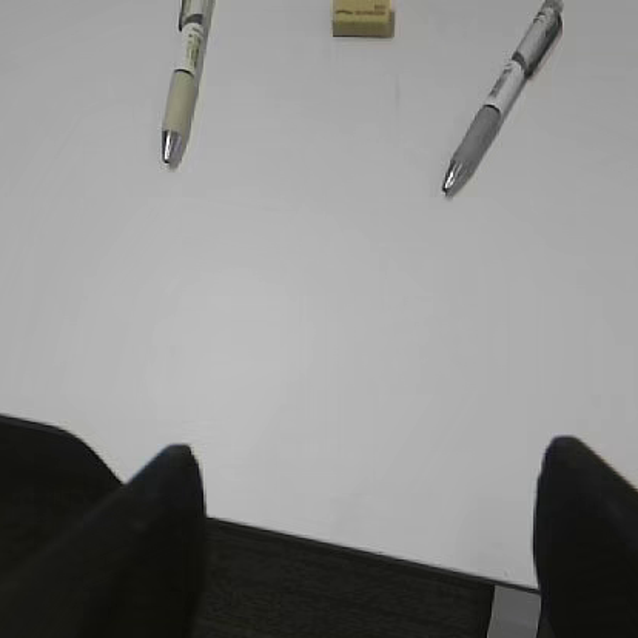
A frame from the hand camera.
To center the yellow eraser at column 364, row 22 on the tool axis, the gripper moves 0.001 metres to the right and 0.060 metres up.
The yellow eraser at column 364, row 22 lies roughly 0.350 metres from the fingertips.
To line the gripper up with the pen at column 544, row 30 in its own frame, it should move 0.098 metres to the right and 0.056 metres up.
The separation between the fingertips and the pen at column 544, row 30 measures 0.359 metres.
